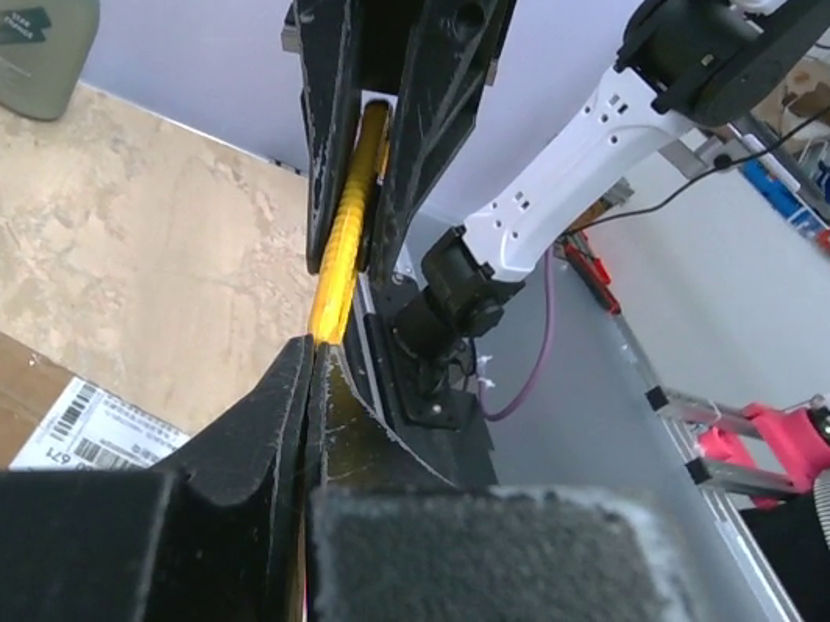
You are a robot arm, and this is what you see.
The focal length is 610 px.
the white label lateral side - left
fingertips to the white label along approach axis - 6.4 cm
